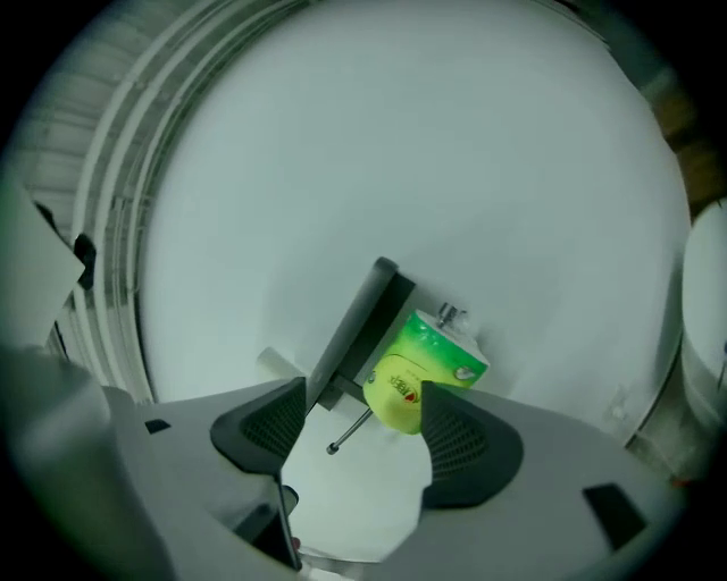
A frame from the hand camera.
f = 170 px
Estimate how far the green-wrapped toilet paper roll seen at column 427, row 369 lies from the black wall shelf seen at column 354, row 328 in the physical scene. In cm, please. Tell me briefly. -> Straight line: 7.5 cm.
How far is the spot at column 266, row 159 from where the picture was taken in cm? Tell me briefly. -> I'd estimate 27.1 cm.
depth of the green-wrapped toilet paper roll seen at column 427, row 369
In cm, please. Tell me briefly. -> 13.1 cm or so.
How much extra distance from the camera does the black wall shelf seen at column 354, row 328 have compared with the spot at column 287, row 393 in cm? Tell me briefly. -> I'd say 9.2 cm.
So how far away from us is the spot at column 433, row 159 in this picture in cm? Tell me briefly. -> About 20.8 cm.
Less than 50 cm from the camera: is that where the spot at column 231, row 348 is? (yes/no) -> yes
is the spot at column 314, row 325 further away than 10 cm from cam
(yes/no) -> yes
